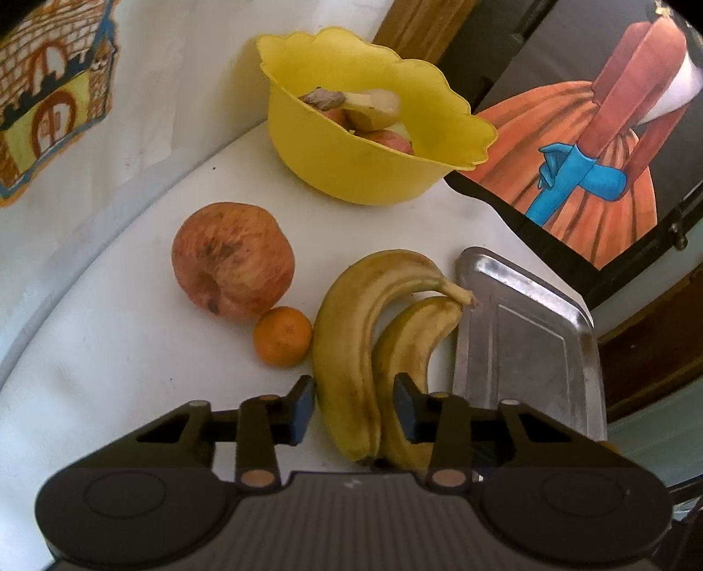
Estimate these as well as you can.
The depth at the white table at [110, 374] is 135 mm.
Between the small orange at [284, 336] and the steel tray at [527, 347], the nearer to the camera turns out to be the small orange.
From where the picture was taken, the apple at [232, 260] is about 138 mm away.
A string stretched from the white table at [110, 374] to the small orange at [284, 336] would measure 100 mm.
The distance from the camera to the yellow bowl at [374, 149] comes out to 183 mm.
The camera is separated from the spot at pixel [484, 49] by 389 mm.
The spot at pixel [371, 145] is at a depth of 179 mm.
